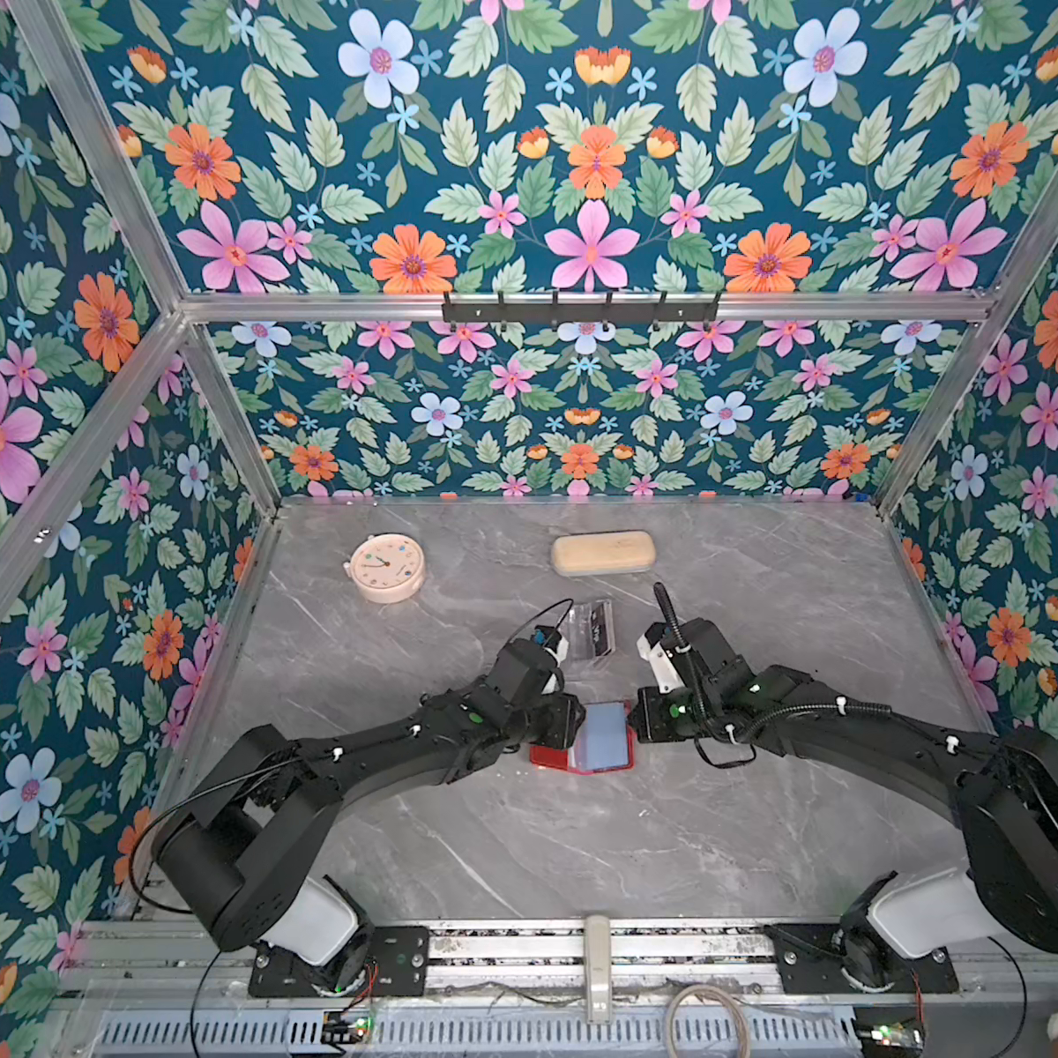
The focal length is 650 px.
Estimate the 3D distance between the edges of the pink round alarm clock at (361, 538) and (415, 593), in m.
0.15
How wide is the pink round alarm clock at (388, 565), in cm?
13.3
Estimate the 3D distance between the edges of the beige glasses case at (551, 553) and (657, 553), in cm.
18.0
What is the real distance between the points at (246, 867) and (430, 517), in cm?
82.2
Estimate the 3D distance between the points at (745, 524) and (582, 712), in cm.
53.9
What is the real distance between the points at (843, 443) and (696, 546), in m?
0.33
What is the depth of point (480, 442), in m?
1.17
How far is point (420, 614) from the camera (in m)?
1.08
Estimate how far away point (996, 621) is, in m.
0.99
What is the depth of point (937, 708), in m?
0.97
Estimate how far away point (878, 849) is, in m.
0.84
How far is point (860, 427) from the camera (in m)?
1.14
